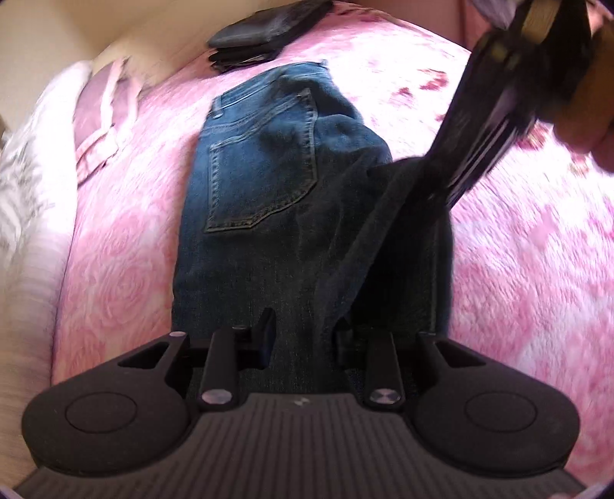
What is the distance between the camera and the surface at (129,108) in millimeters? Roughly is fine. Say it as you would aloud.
Seven hundred twenty millimetres

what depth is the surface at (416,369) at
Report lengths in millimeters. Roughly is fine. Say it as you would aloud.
Eighty-two millimetres

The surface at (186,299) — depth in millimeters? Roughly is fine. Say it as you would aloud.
Two hundred fifty-eight millimetres

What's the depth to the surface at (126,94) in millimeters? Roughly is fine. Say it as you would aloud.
Six hundred ninety-three millimetres

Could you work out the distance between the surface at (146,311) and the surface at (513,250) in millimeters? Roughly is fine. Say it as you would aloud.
Three hundred seventy millimetres

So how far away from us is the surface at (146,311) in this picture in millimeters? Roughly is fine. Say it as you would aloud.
Two hundred ninety millimetres

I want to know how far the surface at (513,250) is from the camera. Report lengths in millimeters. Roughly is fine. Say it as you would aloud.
One hundred eighty millimetres

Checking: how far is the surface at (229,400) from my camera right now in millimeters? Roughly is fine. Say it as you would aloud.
Sixty-one millimetres

